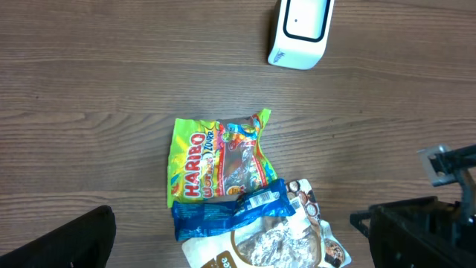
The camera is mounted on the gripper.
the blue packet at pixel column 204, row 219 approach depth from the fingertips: 0.197 m
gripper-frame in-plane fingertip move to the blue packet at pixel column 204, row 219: 0.051 m left, then 0.201 m down
